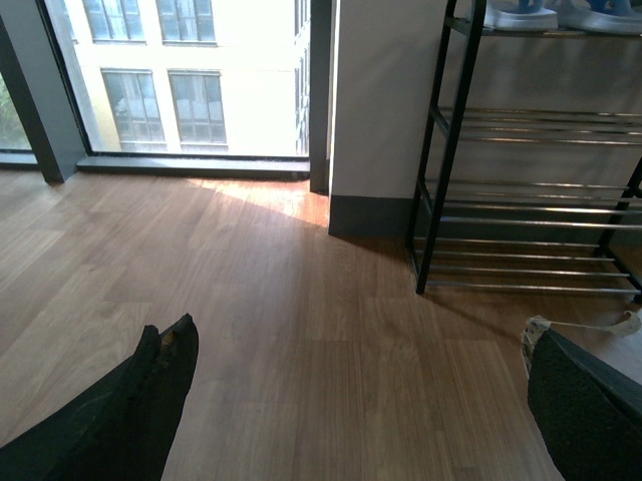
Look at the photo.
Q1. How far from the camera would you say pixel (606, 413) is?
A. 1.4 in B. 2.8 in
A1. B

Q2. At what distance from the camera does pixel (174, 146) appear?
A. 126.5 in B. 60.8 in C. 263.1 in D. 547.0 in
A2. B

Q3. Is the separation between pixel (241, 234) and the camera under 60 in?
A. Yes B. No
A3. A

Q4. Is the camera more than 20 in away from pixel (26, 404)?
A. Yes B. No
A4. A

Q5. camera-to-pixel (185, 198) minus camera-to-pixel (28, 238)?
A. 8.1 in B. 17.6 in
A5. A

